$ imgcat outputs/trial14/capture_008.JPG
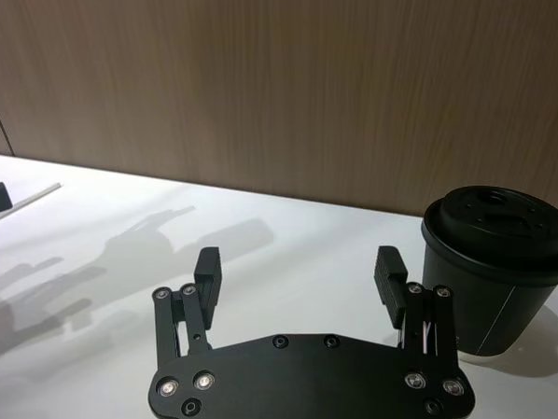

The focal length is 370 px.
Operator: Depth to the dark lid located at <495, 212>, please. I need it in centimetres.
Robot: 22.0 centimetres
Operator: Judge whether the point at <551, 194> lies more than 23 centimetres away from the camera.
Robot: yes
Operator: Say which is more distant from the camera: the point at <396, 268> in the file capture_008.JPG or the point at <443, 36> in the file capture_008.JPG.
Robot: the point at <443, 36> in the file capture_008.JPG
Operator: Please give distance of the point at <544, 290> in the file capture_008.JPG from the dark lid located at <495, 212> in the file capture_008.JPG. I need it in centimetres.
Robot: 5.1 centimetres
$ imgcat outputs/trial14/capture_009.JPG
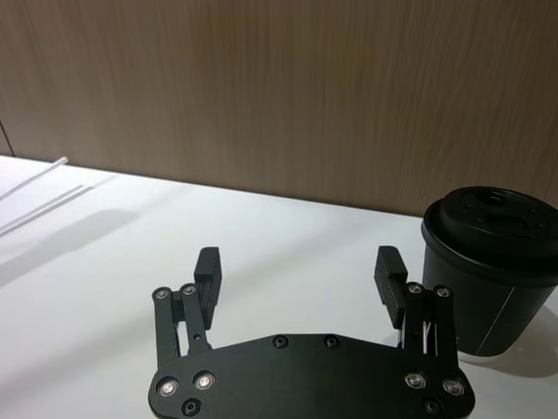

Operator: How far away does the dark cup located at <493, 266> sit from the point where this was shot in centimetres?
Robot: 20.0 centimetres
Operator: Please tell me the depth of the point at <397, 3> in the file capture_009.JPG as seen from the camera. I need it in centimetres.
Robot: 32.3 centimetres
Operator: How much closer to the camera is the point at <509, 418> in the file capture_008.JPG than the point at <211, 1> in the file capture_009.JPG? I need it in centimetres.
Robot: 13.8 centimetres
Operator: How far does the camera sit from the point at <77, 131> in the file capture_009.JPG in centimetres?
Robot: 51.4 centimetres
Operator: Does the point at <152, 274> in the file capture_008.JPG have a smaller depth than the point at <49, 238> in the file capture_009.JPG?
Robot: yes
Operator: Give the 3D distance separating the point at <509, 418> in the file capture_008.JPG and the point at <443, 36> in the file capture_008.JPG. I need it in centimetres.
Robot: 30.1 centimetres
